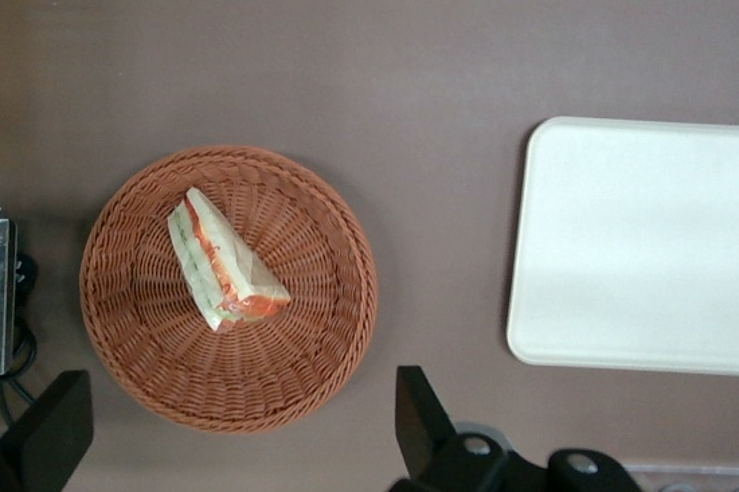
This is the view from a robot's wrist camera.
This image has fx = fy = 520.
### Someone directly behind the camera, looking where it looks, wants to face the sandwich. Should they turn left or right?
left

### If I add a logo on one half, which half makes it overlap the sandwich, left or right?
left

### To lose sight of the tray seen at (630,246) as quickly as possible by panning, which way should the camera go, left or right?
left

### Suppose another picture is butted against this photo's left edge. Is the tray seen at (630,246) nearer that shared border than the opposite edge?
no

